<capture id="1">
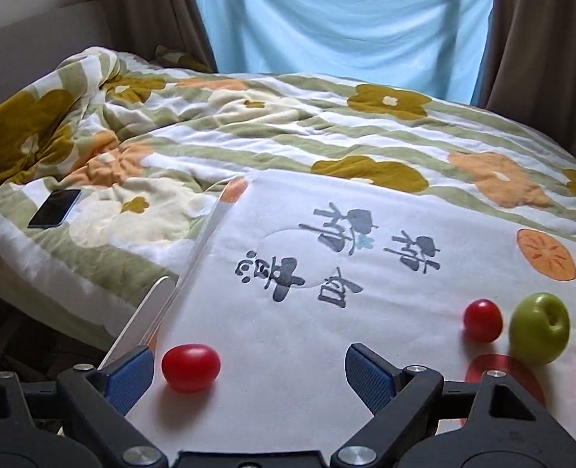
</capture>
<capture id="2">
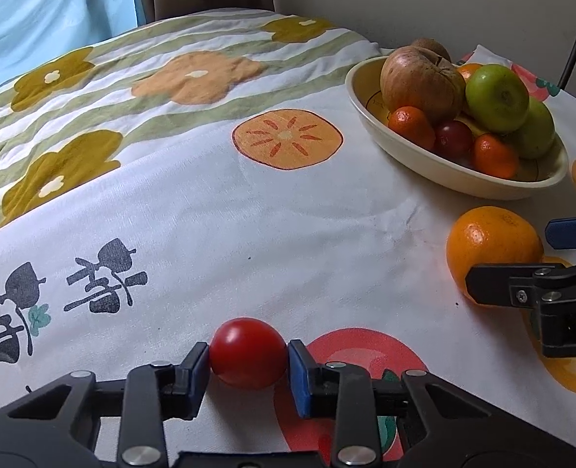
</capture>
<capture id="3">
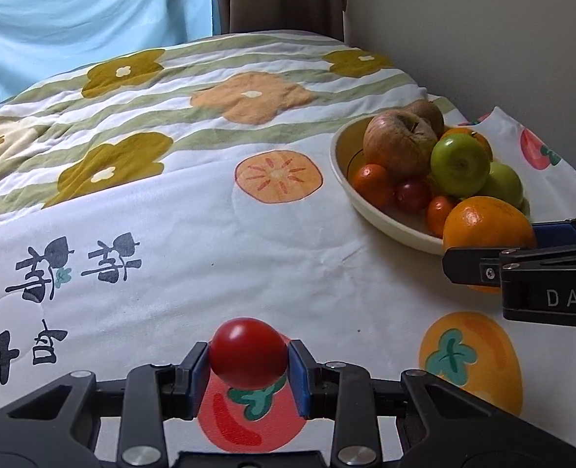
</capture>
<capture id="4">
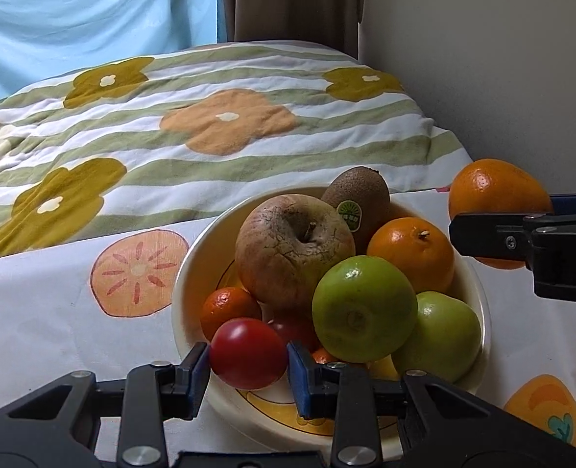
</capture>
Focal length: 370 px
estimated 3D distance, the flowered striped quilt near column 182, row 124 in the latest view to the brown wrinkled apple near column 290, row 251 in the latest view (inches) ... 25.0
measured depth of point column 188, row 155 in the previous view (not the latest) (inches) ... 25.3
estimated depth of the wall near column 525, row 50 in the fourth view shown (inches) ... 24.4
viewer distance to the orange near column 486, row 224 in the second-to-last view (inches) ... 6.6
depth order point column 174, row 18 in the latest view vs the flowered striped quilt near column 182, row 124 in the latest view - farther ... point column 174, row 18 in the latest view
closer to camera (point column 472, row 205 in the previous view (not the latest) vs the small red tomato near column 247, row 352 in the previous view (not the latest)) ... small red tomato near column 247, row 352 in the previous view (not the latest)
